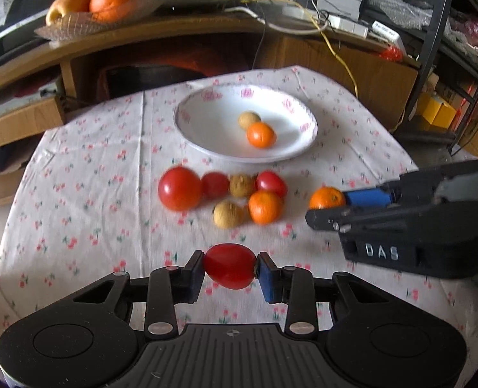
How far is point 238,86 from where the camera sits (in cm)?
35.0

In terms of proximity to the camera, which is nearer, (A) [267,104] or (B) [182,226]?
(B) [182,226]

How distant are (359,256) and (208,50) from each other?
1.643 feet

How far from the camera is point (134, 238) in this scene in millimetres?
206

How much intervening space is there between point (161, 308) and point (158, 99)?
1.250 ft

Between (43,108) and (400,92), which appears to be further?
(400,92)

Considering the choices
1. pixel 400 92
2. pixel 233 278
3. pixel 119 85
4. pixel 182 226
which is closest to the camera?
pixel 233 278

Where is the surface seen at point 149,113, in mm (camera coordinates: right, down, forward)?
(-139, -127, 343)

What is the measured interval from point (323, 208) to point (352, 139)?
21.3cm

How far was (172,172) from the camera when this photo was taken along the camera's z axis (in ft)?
0.697

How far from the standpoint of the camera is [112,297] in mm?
70

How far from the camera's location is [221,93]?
345 mm

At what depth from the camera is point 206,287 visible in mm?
185

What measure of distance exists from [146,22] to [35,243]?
357mm

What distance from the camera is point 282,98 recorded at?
0.342 m

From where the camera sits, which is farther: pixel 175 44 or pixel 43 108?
pixel 175 44

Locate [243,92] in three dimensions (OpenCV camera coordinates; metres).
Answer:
(0.007, -0.160, 0.353)

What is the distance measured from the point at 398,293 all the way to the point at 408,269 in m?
0.145

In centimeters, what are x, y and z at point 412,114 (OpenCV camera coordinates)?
(67.4, -31.4, 71.2)

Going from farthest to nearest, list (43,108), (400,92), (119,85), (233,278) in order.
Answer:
(400,92)
(119,85)
(43,108)
(233,278)

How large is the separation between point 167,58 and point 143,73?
0.210 feet

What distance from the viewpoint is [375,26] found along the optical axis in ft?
1.702

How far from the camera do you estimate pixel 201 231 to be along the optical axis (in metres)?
0.219
